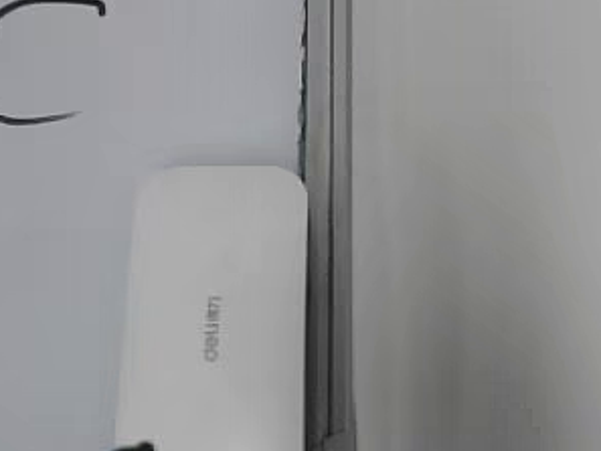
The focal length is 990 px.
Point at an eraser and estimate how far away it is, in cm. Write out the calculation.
Position in the image: (217, 363)
Endpoints: (123, 351), (305, 354)
Apparent size = √((305 - 123)² + (354 - 351)²) = 182 px
True size ≈ 6.3 cm
Depth = focal length × true size / apparent size = 990 × 6.3 / 182 = 34.3 cm
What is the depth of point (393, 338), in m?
0.378
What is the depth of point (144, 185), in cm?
37.0
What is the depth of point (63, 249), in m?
0.378
